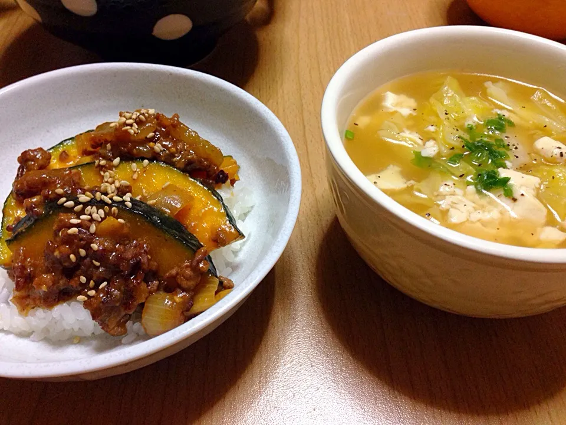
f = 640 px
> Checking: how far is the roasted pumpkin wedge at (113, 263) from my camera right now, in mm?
250
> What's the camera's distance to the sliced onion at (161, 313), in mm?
244
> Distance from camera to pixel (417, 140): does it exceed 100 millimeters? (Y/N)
Y
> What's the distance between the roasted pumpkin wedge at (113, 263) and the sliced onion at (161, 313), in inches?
1.1
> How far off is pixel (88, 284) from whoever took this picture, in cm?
25.5
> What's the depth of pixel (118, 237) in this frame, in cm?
25.4
